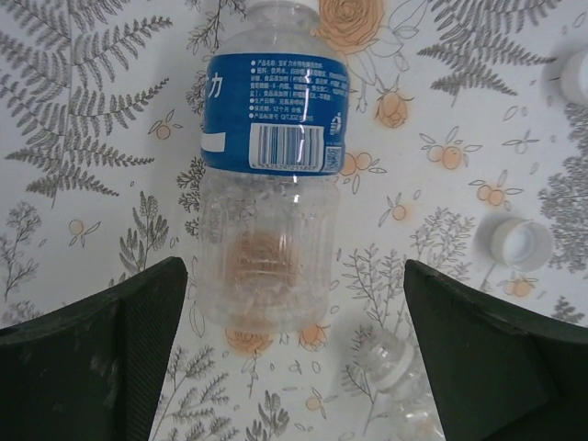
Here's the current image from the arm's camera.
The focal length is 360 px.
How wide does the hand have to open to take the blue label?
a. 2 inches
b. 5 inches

a

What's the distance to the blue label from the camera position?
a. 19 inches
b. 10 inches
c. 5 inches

c

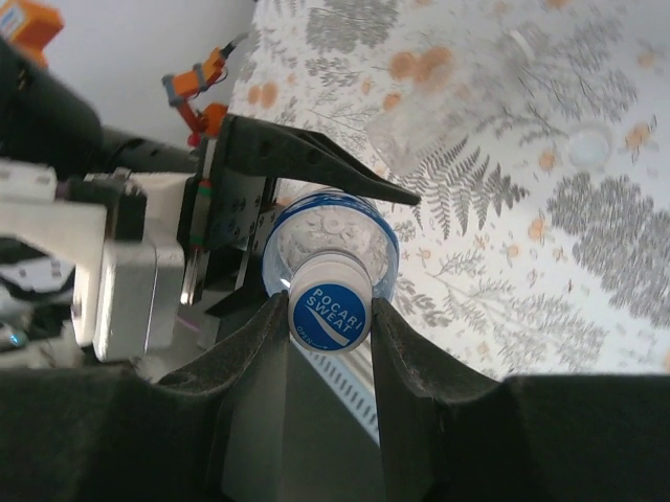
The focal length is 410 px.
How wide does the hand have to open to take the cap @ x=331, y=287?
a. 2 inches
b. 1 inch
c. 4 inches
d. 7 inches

b

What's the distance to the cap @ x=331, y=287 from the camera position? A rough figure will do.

5 inches

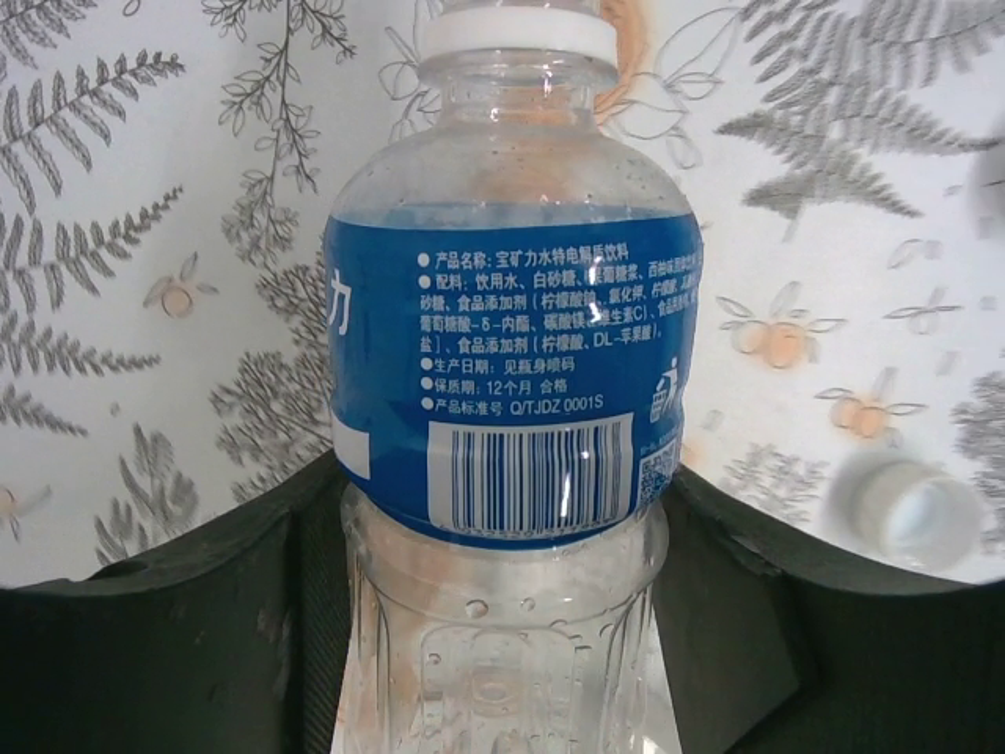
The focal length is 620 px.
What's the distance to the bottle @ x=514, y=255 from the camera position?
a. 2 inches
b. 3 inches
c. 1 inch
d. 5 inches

b

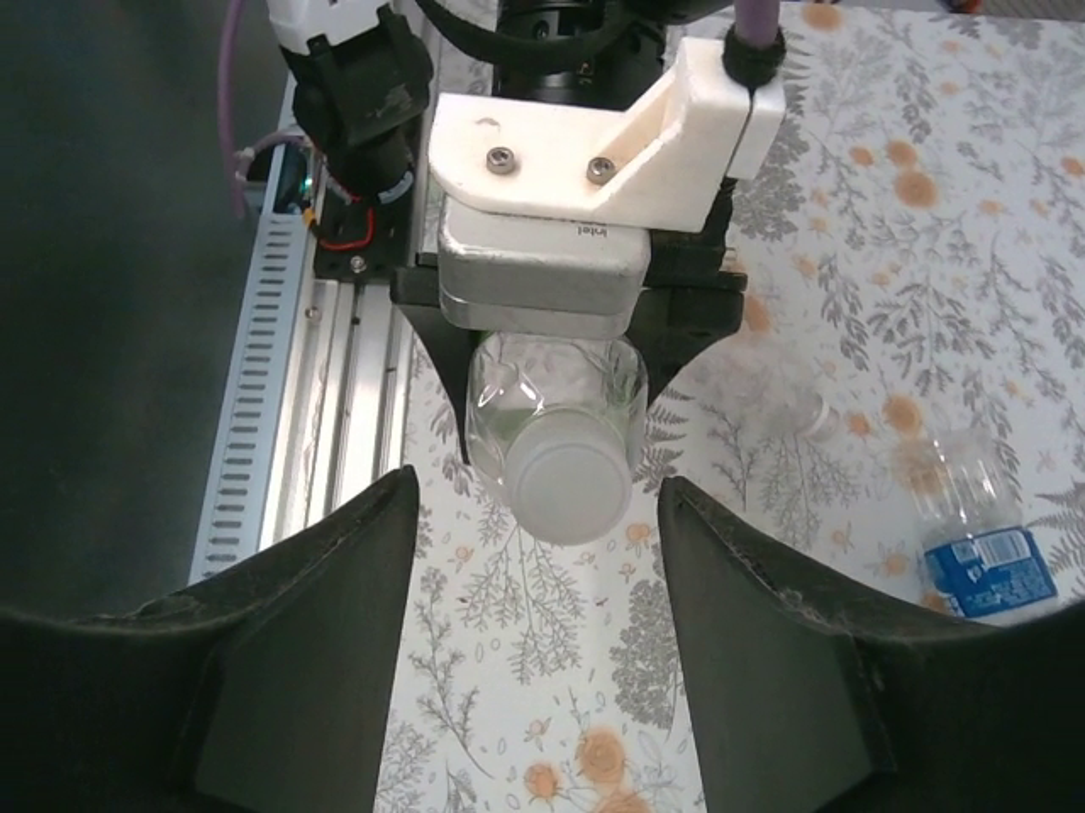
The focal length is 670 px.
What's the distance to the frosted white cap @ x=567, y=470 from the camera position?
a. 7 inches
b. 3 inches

a

